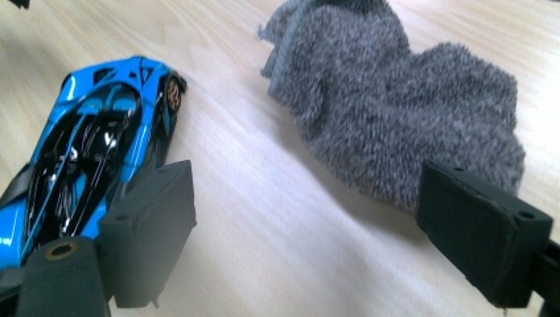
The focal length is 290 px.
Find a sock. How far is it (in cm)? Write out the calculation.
Pixel: (396, 112)
Opposite edges: (258, 29), (520, 182)
Size in the image = √((520 − 258)² + (182 − 29)²) = 303 px
Physical size ≈ 15.6 cm
Depth = focal length × physical size / size in the image = 290 × 15.6 / 303 = 14.9 cm
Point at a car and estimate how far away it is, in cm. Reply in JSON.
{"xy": [99, 144], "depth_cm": 14.5}
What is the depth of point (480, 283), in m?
0.070
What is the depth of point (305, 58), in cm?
15.3
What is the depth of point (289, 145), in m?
0.176
